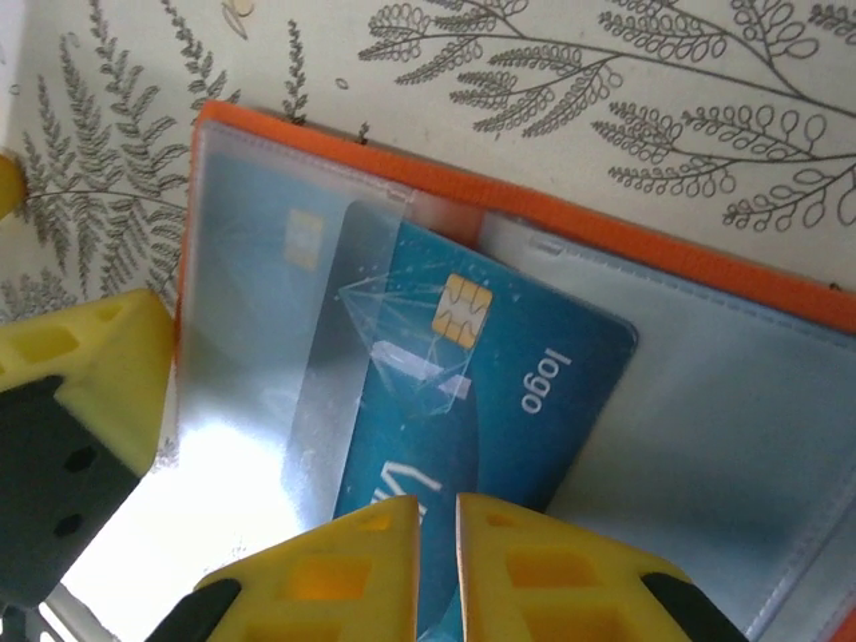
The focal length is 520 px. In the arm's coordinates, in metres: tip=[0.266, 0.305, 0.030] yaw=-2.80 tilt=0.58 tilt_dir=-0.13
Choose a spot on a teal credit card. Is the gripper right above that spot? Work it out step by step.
Teal credit card: pixel (522, 403)
Going straight down, the gripper lands at: (466, 492)
Offset right in the image: about 0.011 m
Offset up in the image: about 0.020 m
Image right, in the arm's axes = (cos(yaw), sin(yaw)) = (cos(-2.80), sin(-2.80)) = (-0.942, -0.335)
Image up, in the arm's axes = (-sin(yaw), cos(yaw)) = (0.335, -0.942)
Move = offset right * image right + offset up * image up = 0.011 * (-0.942, -0.335) + 0.020 * (0.335, -0.942) = (-0.004, -0.023) m
New position = tip + move = (0.266, 0.305) + (-0.004, -0.023) = (0.262, 0.282) m
Distance to move = sqrt((-0.004)^2 + (-0.023)^2) = 0.023 m
Lined up (within 0.02 m)? 0.023 >= 0.02, so no
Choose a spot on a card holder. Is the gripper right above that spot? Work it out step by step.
Card holder: pixel (562, 221)
Going straight down, the gripper lands at: (466, 492)
Offset right in the image: about 0.017 m
Offset up in the image: about 0.052 m
Image right, in the arm's axes = (cos(yaw), sin(yaw)) = (cos(-2.80), sin(-2.80)) = (-0.942, -0.335)
Image up, in the arm's axes = (-sin(yaw), cos(yaw)) = (0.335, -0.942)
Move = offset right * image right + offset up * image up = 0.017 * (-0.942, -0.335) + 0.052 * (0.335, -0.942) = (0.001, -0.055) m
New position = tip + move = (0.266, 0.305) + (0.001, -0.055) = (0.267, 0.250) m
Distance to move = sqrt(0.001^2 + (-0.055)^2) = 0.055 m
Lined up (within 0.02 m)? 0.055 >= 0.02, so no
